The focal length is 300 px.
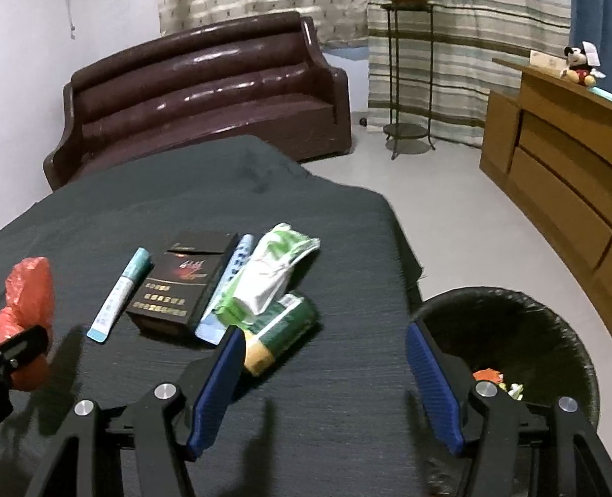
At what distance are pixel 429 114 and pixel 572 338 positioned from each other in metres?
1.698

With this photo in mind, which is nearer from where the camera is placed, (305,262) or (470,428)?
(470,428)

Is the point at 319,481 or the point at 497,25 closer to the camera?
the point at 319,481

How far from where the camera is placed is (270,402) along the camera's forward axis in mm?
144

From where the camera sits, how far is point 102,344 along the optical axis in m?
0.180

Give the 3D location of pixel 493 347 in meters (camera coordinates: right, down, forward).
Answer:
(0.235, 0.125, 0.316)

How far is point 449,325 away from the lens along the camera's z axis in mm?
310

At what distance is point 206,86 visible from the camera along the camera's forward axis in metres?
1.707

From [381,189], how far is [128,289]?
132.1 centimetres

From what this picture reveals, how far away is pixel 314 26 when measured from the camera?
1.694 m

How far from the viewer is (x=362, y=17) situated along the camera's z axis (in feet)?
5.287

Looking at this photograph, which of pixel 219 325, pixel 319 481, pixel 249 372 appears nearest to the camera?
pixel 319 481

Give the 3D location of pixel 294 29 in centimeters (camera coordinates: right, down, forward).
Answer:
(-10.6, -149.4, 167.8)

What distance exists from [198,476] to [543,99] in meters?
1.328

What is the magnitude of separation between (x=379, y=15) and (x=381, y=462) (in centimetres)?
219.3

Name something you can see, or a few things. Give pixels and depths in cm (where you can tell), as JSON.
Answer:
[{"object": "dark box", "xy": [182, 278], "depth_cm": 19.5}, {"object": "black bin", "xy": [518, 332], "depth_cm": 29.2}, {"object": "green bottle", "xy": [280, 332], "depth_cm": 15.9}, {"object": "brown sofa", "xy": [200, 90], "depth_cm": 169.2}, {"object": "tube", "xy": [120, 289], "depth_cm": 20.7}, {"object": "plant stand", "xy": [405, 70]}]

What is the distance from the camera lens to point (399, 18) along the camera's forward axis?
1384 millimetres

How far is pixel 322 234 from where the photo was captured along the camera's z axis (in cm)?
24.4
